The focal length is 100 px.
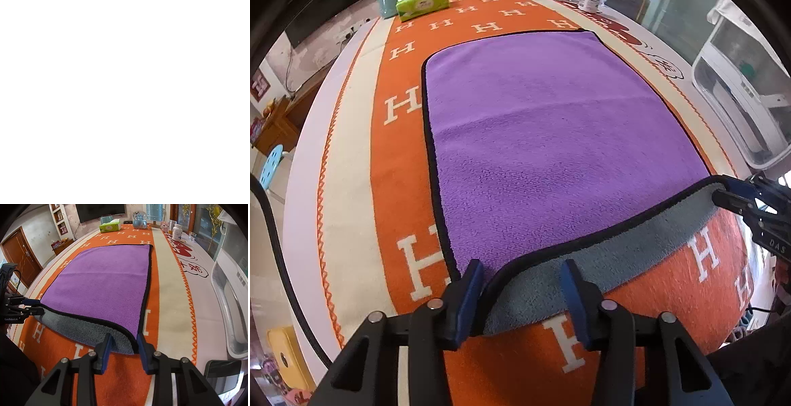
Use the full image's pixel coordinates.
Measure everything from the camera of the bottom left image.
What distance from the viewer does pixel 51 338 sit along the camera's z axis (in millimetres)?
147

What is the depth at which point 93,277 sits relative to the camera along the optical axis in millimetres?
213

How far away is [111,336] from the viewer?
12.0 centimetres

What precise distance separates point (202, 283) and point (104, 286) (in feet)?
0.84

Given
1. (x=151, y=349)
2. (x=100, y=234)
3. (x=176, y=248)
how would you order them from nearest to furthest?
(x=151, y=349), (x=176, y=248), (x=100, y=234)

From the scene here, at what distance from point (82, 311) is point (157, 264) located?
220 mm

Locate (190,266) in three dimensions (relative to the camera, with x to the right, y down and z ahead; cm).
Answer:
(20.7, -14.0, 22.4)

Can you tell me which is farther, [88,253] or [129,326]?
[88,253]

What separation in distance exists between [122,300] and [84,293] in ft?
0.28

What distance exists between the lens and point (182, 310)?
6.02 inches

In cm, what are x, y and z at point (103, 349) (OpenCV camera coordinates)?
(-2.1, 3.7, 8.5)

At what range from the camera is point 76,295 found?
0.19m

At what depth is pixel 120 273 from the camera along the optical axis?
0.21 m

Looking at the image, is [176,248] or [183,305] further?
[176,248]

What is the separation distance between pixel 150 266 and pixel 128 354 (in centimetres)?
20.4

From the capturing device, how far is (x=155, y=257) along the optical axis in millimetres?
248

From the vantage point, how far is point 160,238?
346 mm
